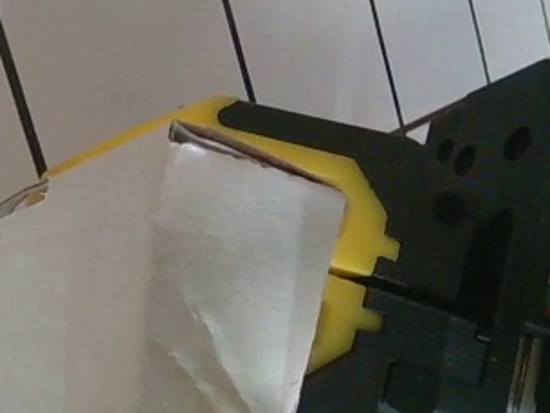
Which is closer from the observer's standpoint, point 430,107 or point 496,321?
point 496,321

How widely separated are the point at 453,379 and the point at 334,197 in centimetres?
4.9

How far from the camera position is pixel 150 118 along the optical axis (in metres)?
0.241

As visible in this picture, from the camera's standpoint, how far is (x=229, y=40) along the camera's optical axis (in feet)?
0.897

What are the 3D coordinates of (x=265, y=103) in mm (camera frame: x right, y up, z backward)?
(-4, 41, -286)

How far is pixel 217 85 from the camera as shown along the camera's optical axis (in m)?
0.267

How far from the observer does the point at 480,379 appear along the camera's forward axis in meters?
0.125

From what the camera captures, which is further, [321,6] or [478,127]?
[321,6]

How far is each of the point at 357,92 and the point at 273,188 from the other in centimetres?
25.6

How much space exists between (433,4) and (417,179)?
0.939 ft

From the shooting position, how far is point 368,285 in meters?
0.129

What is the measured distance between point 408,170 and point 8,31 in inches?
5.18

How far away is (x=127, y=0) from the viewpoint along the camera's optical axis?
0.237 meters

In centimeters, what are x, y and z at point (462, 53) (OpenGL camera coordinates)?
(10.1, 8.4, -41.3)

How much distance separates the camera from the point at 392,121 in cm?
35.5

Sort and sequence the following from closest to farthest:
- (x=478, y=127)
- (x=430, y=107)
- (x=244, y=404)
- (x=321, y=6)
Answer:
(x=244, y=404) < (x=478, y=127) < (x=321, y=6) < (x=430, y=107)

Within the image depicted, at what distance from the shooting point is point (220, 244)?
8.3 centimetres

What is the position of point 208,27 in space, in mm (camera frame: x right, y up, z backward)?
(-25, 66, -265)

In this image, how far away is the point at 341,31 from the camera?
1.076 ft

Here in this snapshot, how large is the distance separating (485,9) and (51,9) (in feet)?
0.978

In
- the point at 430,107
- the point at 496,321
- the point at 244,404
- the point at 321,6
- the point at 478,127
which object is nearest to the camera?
the point at 244,404

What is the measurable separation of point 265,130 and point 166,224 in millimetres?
53

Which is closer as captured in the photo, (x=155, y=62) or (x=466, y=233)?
(x=466, y=233)
